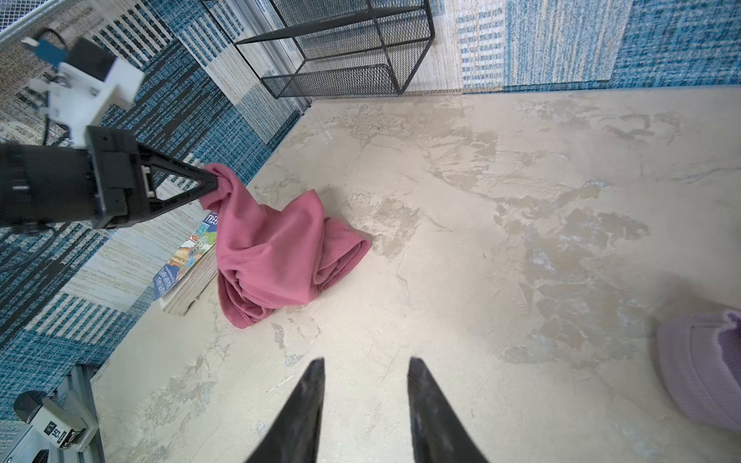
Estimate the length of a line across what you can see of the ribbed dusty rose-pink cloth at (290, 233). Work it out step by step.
Real span ≈ 16.7 cm
Endpoints: (215, 248), (345, 223)
Span in the image = sqrt((345 - 215)^2 + (248 - 223)^2) = 132 px
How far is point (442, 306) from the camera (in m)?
0.28
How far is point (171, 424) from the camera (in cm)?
34.0
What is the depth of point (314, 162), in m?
0.52
